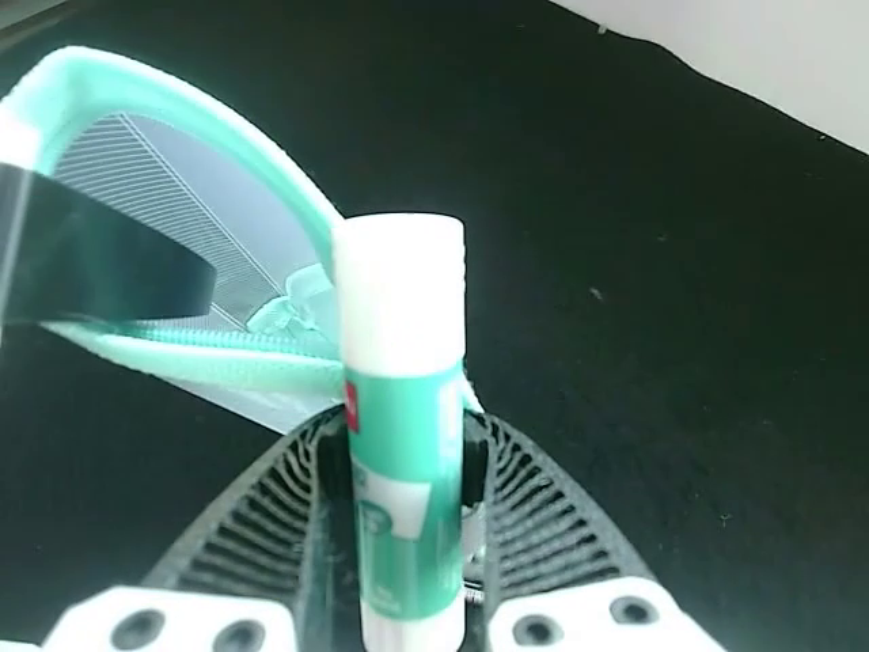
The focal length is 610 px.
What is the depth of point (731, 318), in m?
0.328
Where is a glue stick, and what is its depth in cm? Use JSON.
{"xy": [399, 264], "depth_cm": 10.1}
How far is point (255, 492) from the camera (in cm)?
9.8
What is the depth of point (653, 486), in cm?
29.4
